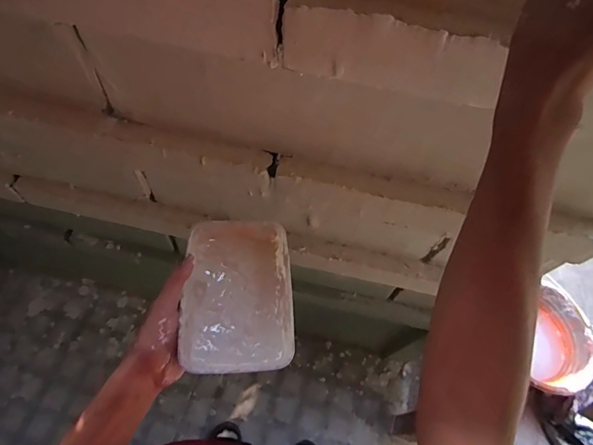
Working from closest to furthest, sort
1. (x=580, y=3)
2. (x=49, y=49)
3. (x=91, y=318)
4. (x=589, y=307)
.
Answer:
(x=580, y=3) < (x=49, y=49) < (x=91, y=318) < (x=589, y=307)

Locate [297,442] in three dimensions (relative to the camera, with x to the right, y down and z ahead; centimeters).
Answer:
(0.2, 75.4, 137.5)

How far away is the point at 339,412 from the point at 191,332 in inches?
47.45

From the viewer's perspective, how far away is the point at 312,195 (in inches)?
24.65

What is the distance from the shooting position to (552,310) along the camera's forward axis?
3.560 feet

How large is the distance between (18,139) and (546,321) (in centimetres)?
137.3

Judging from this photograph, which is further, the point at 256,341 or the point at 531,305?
the point at 256,341

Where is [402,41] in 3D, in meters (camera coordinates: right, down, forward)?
(0.103, -0.176, 0.366)

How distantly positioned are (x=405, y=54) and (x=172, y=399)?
1399 millimetres

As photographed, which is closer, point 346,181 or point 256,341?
point 256,341

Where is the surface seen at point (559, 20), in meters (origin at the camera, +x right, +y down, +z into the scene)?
(0.156, -0.120, 0.225)

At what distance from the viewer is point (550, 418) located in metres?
1.051

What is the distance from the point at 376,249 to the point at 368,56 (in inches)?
20.39

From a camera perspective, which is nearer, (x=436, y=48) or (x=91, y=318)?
(x=436, y=48)

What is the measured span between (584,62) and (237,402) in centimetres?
145.8

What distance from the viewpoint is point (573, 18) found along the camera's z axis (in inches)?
8.68

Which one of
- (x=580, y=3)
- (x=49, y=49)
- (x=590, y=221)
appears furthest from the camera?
(x=590, y=221)

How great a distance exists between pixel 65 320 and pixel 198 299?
4.271 feet

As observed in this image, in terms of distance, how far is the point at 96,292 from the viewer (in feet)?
4.946

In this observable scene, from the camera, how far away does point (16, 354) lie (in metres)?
1.372

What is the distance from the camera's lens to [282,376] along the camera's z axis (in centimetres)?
148.1

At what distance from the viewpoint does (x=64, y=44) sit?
1.617ft

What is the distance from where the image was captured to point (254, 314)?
42.9 centimetres
